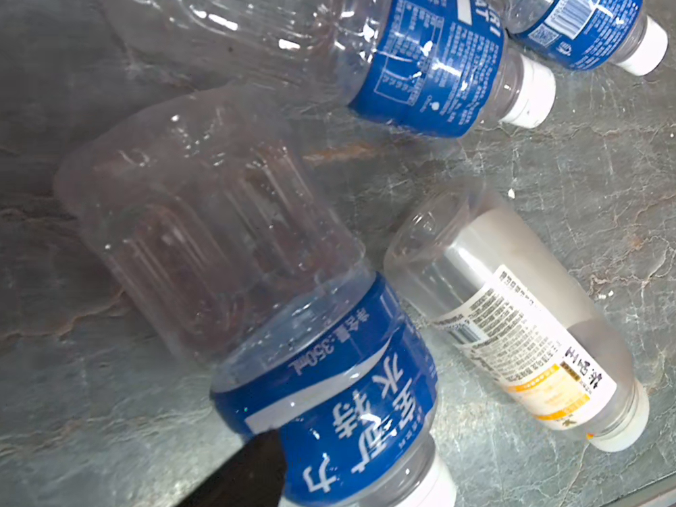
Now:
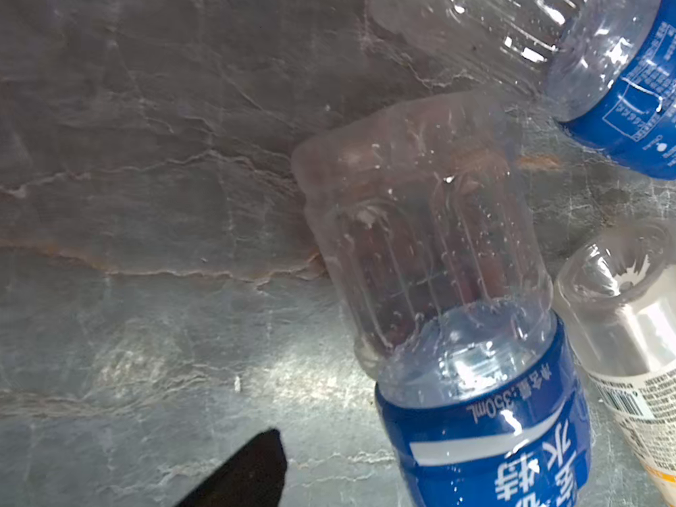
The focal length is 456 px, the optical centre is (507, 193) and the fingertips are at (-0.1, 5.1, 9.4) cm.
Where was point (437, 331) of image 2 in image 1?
[243, 306]
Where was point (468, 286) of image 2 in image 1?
[264, 258]
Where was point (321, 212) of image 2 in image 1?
[95, 226]
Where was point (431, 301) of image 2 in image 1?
[230, 281]
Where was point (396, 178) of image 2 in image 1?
[164, 174]
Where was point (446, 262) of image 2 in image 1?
[238, 241]
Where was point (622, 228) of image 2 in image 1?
[443, 193]
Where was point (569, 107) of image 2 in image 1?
[344, 88]
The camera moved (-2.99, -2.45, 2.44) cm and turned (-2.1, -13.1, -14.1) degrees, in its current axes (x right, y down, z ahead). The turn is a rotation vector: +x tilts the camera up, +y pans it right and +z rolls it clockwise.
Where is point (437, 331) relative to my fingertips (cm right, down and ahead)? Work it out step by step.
In image 1: (243, 306)
Lens distortion: small
With the camera's turn undone = (243, 306) rotated by (2.1, 13.1, 14.1) degrees = (353, 230)
Disparity in y = 230 - 331 = -101 px
Pixels from centre = 230 - 193 = 37 px
Depth = (focal length * move down - pixels from centre * move ahead) / disparity = (456 * (-2.45) - 37 * 2.44) / (-101) = (-1117.2 - 90.28) / (-101) = -1207.48 / (-101) = 12.0 cm
Right of the camera ≈ -1.8 cm
Down from the camera ≈ 3.4 cm
Offset = (right, down, depth) - fingertips = (-1.8, 3.4, 12.0) - (-0.1, 5.1, 9.4) = (-1.7, -1.7, 2.6) cm
Would closing now pinch that exact spot? no
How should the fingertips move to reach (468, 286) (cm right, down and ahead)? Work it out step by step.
In image 1: (264, 258)
Lens distortion: small
With the camera's turn undone = (264, 258) rotated by (2.1, 13.1, 14.1) degrees = (379, 193)
Disparity in y = 193 - 286 = -93 px
Pixels from centre = 193 - 193 = 0 px
Depth = (focal length * move down - pixels from centre * move ahead) / disparity = (456 * (-2.45) - 0 * 2.44) / (-93) = (-1117.2 - 0) / (-93) = -1117.2 / (-93) = 12.0 cm
Right of the camera = (x - centre x) * depth / focal length = (468 - 507) * 12.0 / 456 = -1.0 cm
Down from the camera = (y - centre y) * depth / focal length = (286 - 193) * 12.0 / 456 = 2.4 cm
Offset = (right, down, depth) - fingertips = (-1.0, 2.4, 12.0) - (-0.1, 5.1, 9.4) = (-0.9, -2.7, 2.6) cm
Would closing now pinch that exact spot? no
